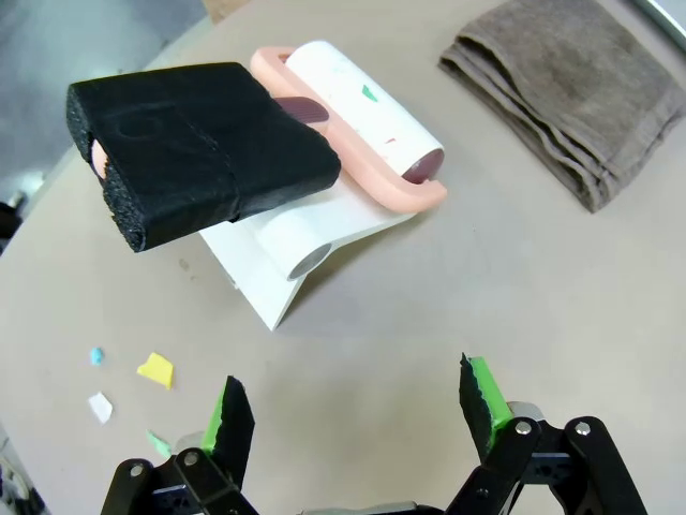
Ranking the spot at pixel (543, 17) and the spot at pixel (139, 163) by depth, the farther comes out as the spot at pixel (543, 17).
The spot at pixel (168, 490) is at a depth of 82 mm.
From the lens, the spot at pixel (449, 317) is about 234 mm away.
The camera's distance to the spot at pixel (458, 35) comes out to 229 mm.
From the viewpoint of this photo, the spot at pixel (175, 236) is 108 mm away.
